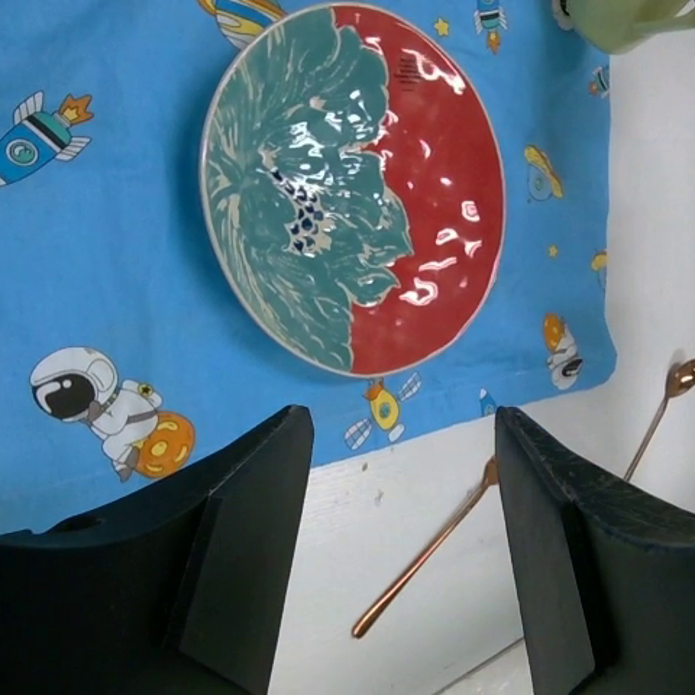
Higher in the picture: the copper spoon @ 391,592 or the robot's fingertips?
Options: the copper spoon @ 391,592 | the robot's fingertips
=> the robot's fingertips
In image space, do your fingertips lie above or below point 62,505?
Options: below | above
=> above
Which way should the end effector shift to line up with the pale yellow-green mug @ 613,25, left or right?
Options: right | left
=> right
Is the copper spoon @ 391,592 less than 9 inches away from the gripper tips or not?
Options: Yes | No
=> No
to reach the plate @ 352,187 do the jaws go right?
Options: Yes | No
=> No
